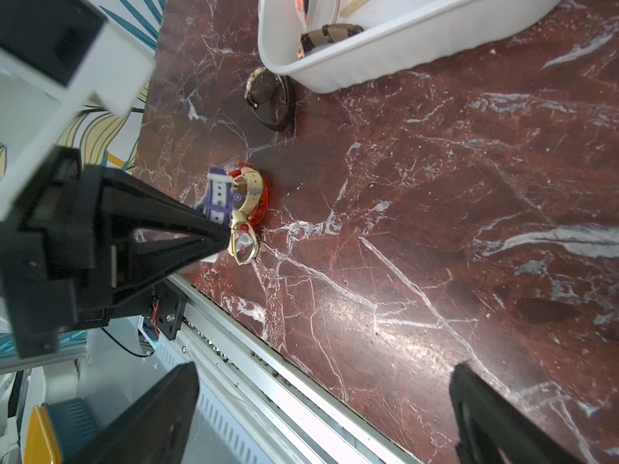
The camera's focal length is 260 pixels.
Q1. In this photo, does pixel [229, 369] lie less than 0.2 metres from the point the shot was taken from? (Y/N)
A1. N

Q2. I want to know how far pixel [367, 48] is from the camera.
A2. ~0.199 metres

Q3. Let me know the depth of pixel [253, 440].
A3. ~0.301 metres

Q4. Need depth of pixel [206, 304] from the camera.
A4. ~0.383 metres

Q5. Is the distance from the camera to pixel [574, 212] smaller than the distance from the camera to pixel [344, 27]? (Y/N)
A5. Y

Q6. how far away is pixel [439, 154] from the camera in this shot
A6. ~0.204 metres

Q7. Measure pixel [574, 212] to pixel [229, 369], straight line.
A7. ~0.366 metres

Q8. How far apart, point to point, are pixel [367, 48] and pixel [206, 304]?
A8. ~0.353 metres

